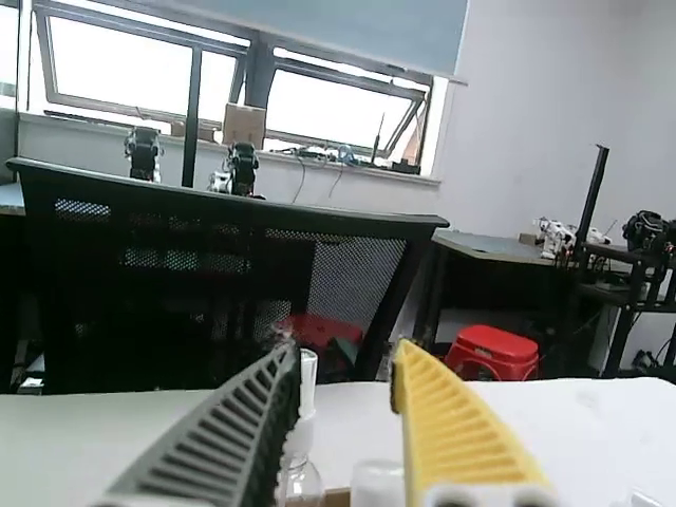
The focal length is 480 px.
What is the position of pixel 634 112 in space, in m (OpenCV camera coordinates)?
(1.502, -0.673, 2.360)

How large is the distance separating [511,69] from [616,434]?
2.061 metres

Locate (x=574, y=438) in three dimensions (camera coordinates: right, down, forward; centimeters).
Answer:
(23.0, 17.7, 45.1)

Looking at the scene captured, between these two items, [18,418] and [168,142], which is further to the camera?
[168,142]

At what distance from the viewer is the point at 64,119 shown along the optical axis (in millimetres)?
1812

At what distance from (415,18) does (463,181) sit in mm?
743

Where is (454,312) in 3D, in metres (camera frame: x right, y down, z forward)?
(0.562, 0.276, 2.131)

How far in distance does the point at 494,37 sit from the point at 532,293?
1.155 meters

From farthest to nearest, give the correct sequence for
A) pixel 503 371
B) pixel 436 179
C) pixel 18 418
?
1. pixel 436 179
2. pixel 503 371
3. pixel 18 418

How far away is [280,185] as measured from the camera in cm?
204.7

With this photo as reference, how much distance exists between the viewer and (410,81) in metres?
2.136

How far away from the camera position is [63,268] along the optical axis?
1.752 ft

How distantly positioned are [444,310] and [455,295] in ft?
0.270

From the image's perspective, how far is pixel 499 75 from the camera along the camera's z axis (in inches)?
85.80

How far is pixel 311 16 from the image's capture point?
187.2 cm

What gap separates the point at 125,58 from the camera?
1.841 m

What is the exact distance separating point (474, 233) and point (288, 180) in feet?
3.016

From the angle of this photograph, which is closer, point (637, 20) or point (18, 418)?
point (18, 418)

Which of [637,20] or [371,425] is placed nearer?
[371,425]

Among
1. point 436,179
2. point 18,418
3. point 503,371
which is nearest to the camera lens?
point 18,418

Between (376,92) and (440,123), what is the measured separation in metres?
0.322

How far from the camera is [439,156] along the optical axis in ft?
7.221

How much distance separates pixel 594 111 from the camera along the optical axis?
2329 mm
